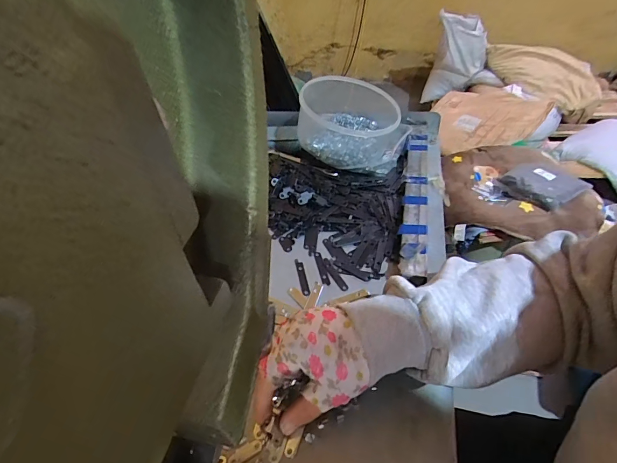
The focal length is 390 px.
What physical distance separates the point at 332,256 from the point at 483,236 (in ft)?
1.999

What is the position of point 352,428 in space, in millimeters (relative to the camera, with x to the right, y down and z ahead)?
(37, 166, 326)

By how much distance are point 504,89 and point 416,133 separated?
167.8 centimetres

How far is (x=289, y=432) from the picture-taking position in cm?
32.0

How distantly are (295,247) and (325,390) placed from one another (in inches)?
8.36

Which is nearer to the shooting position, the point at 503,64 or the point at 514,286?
the point at 514,286

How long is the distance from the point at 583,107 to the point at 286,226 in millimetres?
2051

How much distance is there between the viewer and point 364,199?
0.532m

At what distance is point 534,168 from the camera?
98.0 centimetres

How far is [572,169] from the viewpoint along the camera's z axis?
1645 millimetres

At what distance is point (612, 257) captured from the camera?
11.87 inches

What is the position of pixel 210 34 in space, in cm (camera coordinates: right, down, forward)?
(-3.4, -6.9, 13.5)

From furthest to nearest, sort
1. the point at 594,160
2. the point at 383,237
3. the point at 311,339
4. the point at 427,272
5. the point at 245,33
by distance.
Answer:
the point at 594,160 > the point at 383,237 > the point at 427,272 > the point at 311,339 > the point at 245,33

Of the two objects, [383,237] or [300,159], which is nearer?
[383,237]

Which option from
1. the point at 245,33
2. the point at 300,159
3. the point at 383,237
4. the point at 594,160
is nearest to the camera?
the point at 245,33

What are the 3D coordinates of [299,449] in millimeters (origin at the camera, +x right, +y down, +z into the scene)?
(-7, 179, 317)

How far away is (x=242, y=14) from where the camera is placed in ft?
0.429

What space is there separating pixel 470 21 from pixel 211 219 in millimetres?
2410

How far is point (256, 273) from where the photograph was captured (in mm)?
157

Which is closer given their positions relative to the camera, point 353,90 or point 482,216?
point 353,90

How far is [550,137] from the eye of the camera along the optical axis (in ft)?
6.150

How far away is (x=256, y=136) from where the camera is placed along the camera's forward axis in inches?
5.77

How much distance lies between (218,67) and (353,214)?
383mm
